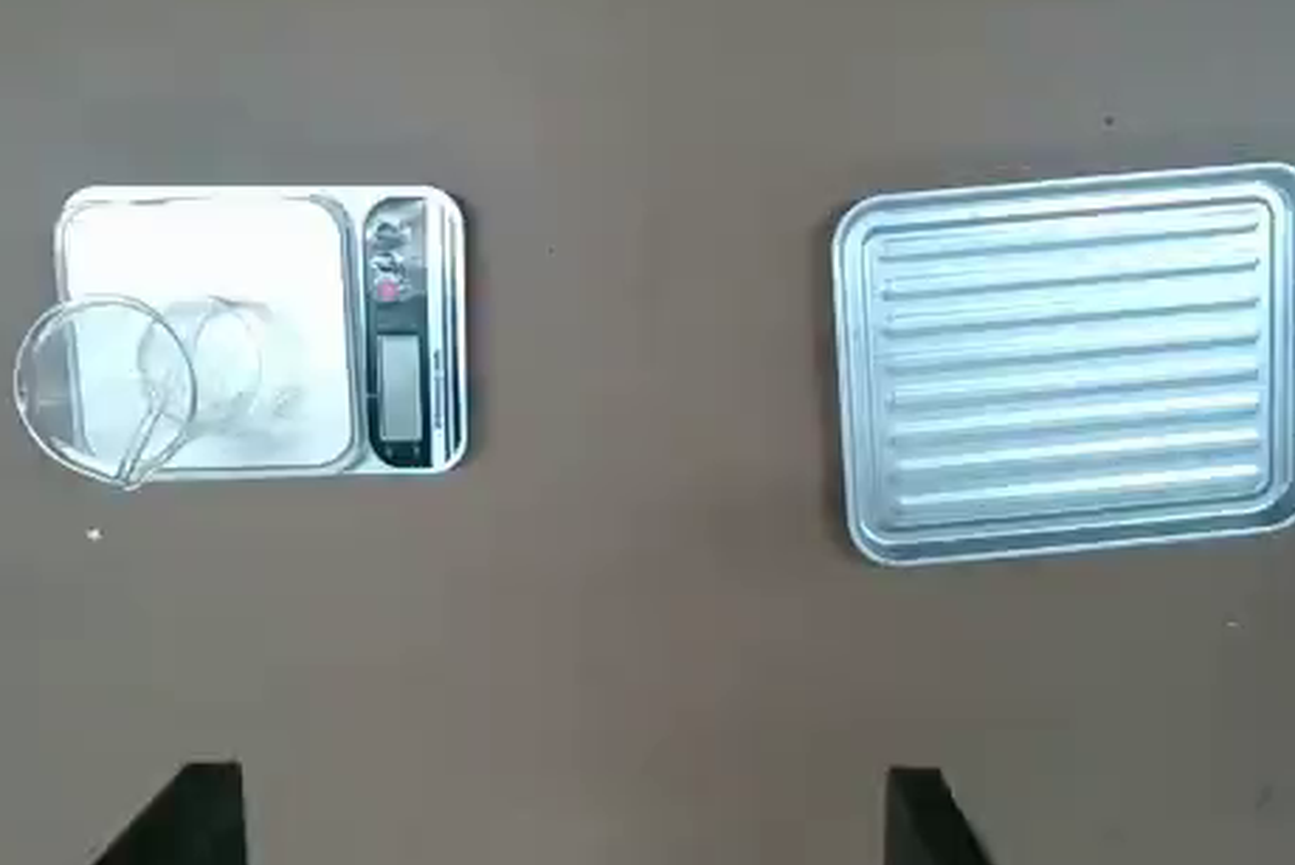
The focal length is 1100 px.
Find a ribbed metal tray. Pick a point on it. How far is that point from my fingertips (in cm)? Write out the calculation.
Where the fingertips would meet: at (572, 784), depth ≈ 15.6 cm
Ribbed metal tray: at (1079, 359), depth ≈ 58.7 cm
Ahead = object depth - fingertip depth = 58.7 - 15.6 = 43.1 cm
Right of the fingertips ≈ 25.1 cm
Down from the fingertips ≈ -8.9 cm
Distance = √(ahead² + right² + down²) = √(43.1² + 25.1² + (-8.9)²) = 50.7 cm
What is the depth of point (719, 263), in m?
0.58
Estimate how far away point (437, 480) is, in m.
0.59
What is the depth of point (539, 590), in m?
0.60
